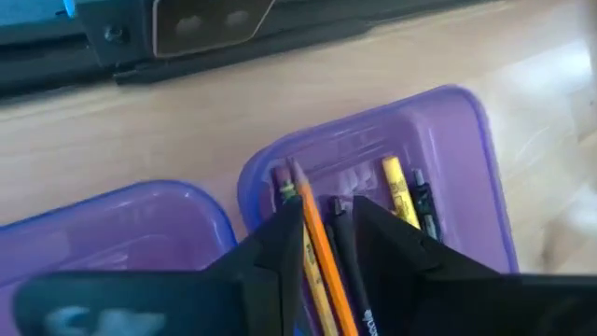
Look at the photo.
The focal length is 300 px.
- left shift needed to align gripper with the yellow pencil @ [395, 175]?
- no
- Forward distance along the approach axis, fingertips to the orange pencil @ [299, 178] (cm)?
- 4.0 cm
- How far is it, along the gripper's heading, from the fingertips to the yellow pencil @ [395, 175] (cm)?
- 6.1 cm
